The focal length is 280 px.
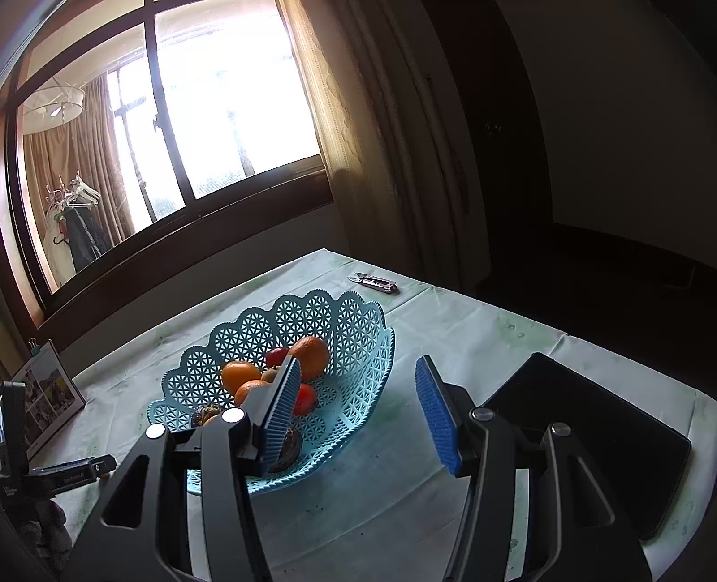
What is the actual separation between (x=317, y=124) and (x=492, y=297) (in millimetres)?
1179

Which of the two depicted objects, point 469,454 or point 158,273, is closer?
point 469,454

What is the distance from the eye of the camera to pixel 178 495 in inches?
1.90

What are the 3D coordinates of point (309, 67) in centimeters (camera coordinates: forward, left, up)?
(65.2, 14.7, 72.5)

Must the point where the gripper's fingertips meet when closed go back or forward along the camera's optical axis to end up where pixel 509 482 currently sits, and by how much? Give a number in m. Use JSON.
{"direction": "back", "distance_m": 0.083}

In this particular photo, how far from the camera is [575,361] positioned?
16.1 centimetres

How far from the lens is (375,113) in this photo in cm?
65.0

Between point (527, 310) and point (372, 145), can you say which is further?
point (527, 310)

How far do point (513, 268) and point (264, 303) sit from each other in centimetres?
158.2

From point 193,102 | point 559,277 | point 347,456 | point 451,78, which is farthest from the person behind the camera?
point 559,277

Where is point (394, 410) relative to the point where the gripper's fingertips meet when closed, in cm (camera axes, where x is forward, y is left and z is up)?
(6.0, -2.7, -4.9)

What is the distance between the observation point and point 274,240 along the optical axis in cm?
80.4

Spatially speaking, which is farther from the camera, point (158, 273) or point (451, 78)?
point (451, 78)

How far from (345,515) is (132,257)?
0.826 m

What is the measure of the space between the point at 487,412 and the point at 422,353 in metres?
0.164

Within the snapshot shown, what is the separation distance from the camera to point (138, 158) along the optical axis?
0.607m

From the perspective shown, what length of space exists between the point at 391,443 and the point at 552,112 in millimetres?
2397

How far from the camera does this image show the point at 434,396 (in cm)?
9.0

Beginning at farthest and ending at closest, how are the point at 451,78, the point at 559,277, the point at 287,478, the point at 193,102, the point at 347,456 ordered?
1. the point at 559,277
2. the point at 451,78
3. the point at 193,102
4. the point at 347,456
5. the point at 287,478

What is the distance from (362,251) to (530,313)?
2.921ft

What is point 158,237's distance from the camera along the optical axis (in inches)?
27.50

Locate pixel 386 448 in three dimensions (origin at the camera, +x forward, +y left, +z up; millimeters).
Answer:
(161, -20, -102)

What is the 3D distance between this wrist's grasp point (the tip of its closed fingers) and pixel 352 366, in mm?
101

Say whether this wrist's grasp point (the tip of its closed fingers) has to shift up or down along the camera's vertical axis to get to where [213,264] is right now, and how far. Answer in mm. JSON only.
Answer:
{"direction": "up", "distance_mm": 122}

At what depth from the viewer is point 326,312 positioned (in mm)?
269

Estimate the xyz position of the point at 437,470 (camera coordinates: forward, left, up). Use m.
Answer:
(0.136, -0.049, -0.106)

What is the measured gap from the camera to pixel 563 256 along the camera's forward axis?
147.8 cm
